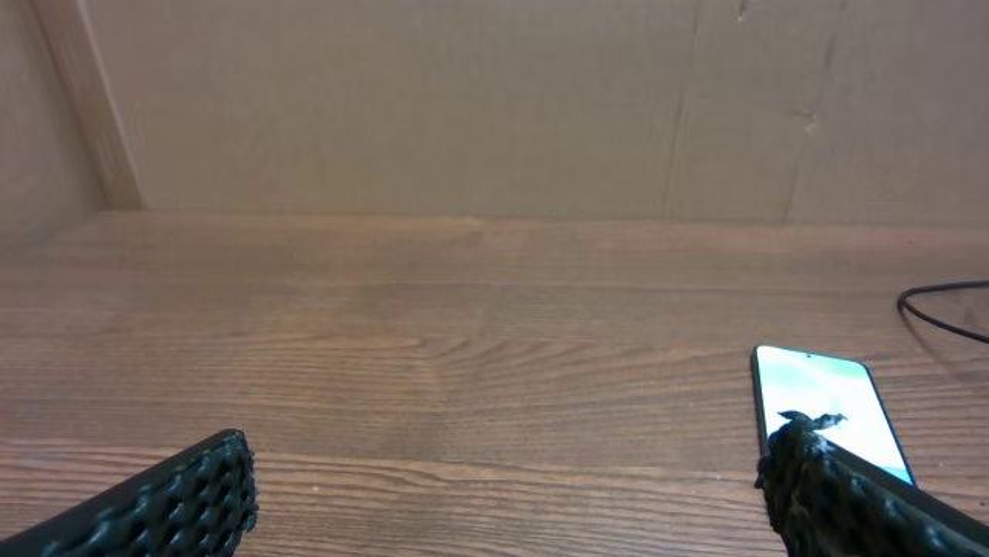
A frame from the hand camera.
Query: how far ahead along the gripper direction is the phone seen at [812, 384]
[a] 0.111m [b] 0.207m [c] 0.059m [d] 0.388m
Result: b
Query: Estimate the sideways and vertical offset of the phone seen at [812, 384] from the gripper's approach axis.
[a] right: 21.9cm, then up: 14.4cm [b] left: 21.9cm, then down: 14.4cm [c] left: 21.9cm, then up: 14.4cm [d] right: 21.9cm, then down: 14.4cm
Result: d
